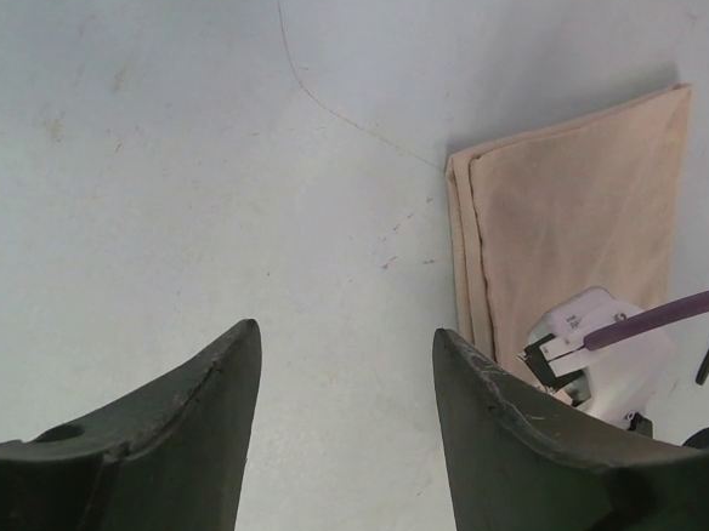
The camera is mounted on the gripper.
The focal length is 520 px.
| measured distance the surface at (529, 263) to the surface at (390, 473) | 17.4 cm |
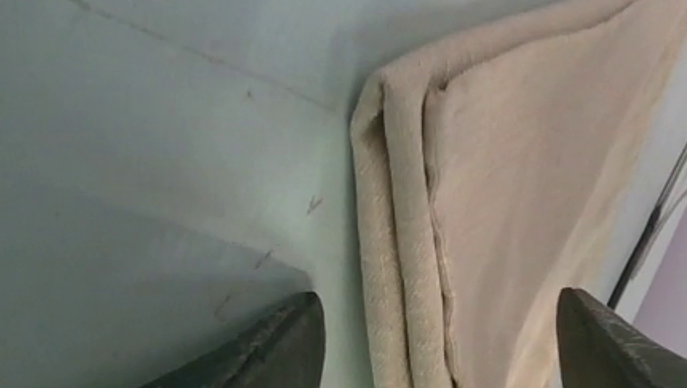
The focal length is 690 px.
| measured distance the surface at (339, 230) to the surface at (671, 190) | 52.5 cm |
